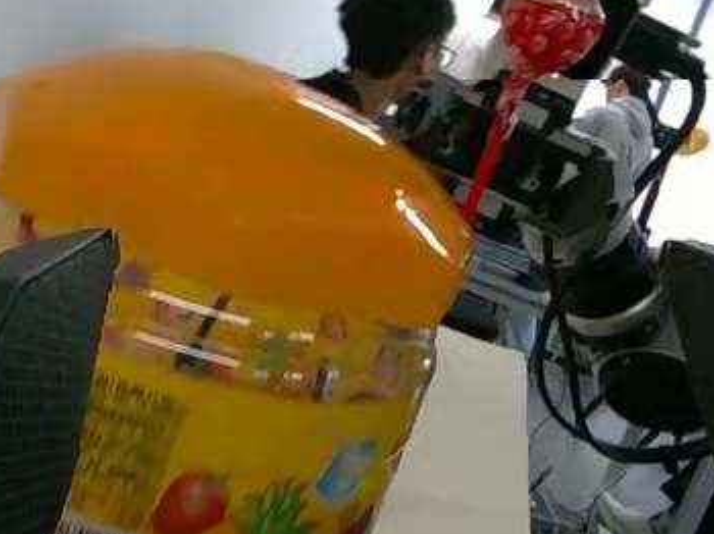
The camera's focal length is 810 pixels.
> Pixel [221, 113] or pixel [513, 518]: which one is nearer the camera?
Pixel [221, 113].
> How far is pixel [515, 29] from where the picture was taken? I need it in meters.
0.211 meters.
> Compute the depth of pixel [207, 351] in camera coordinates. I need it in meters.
0.171 meters.
